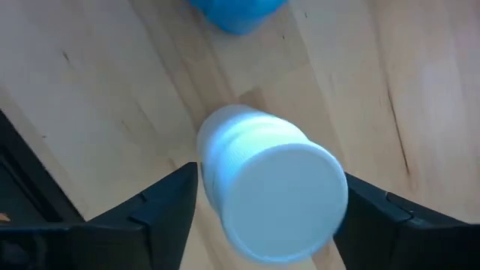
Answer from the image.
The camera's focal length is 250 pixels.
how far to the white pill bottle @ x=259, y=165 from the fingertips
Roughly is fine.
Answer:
2 inches.
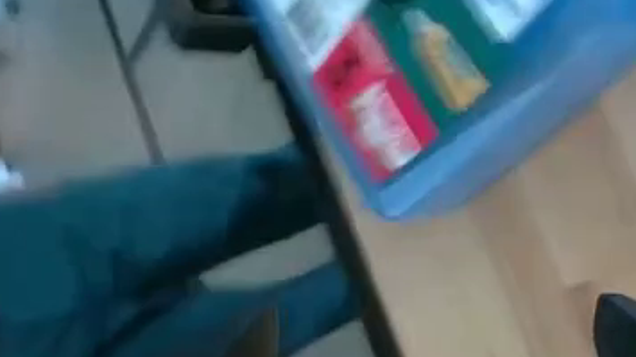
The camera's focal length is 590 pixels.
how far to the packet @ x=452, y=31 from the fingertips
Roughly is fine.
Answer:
4 inches.
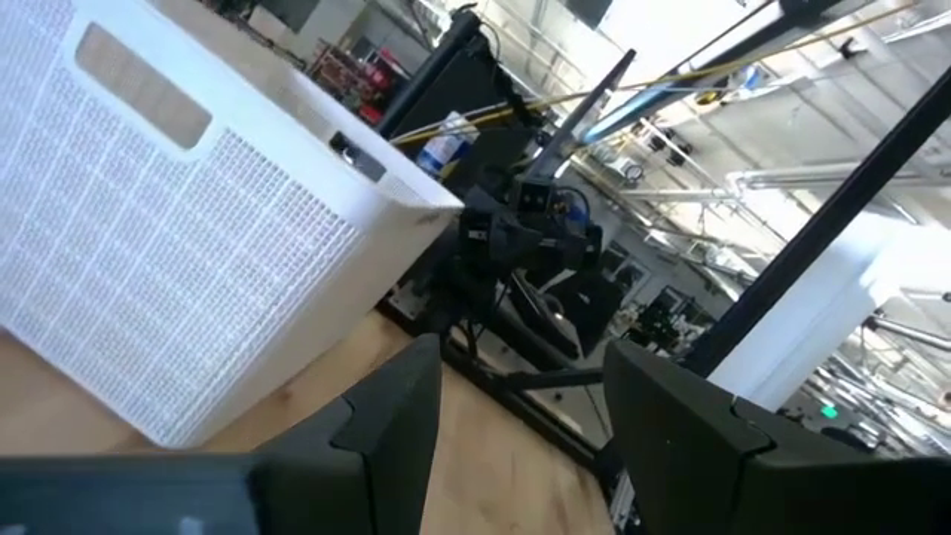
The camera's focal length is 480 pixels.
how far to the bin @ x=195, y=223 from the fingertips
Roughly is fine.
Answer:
10 inches.
